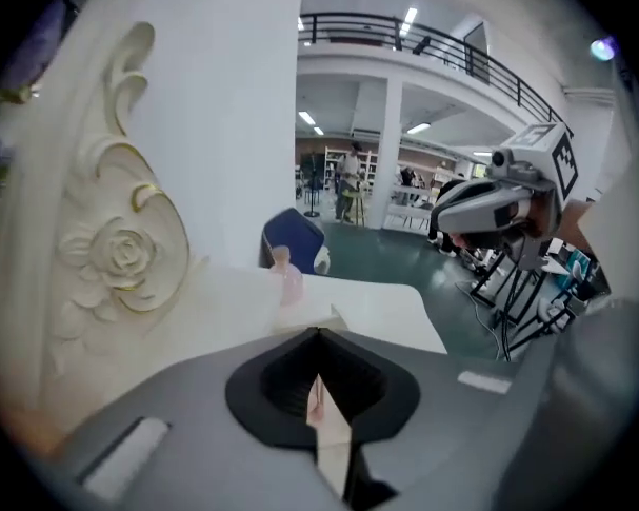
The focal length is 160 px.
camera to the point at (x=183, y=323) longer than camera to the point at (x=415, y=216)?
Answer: No.
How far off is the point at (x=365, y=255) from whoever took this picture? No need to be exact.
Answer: 1.9m.
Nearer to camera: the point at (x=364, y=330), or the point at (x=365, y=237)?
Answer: The point at (x=364, y=330).
